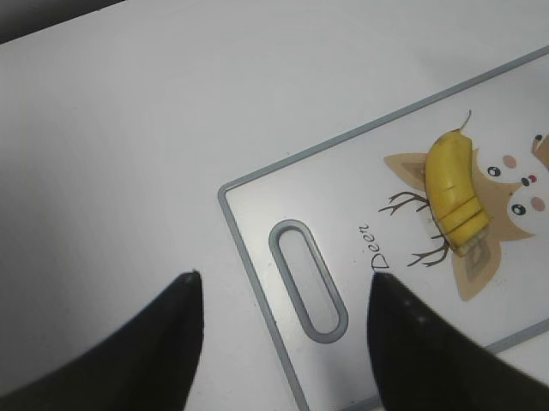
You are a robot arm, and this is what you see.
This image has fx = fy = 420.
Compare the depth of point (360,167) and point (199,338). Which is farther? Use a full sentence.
Depth comparison of point (360,167) and point (199,338): the farther is point (360,167).
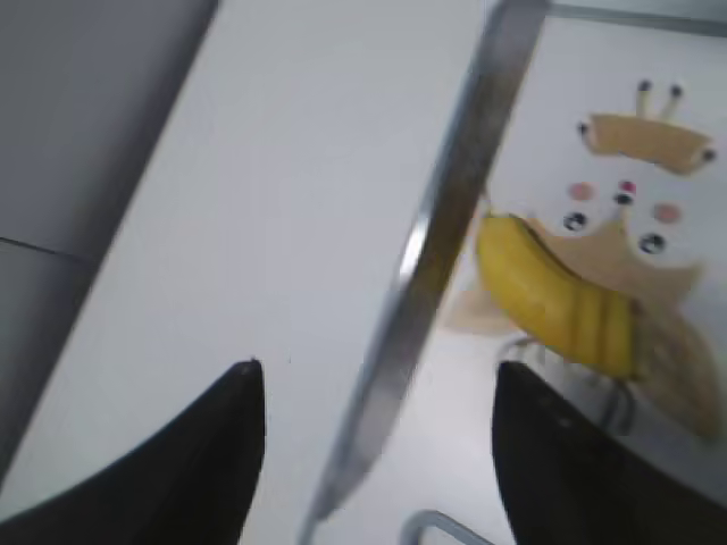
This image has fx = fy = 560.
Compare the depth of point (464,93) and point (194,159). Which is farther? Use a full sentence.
Depth comparison of point (464,93) and point (194,159): the farther is point (194,159).
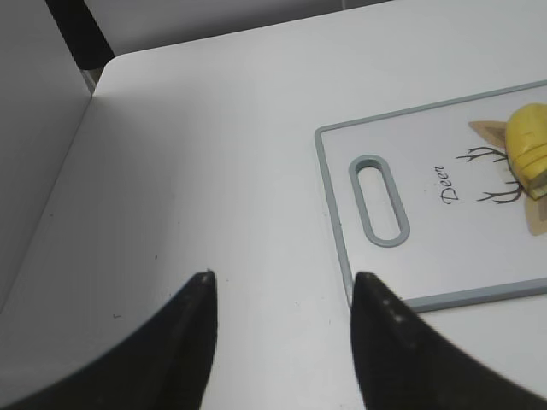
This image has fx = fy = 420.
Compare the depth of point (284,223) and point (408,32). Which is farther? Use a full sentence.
Depth comparison of point (284,223) and point (408,32): the farther is point (408,32).
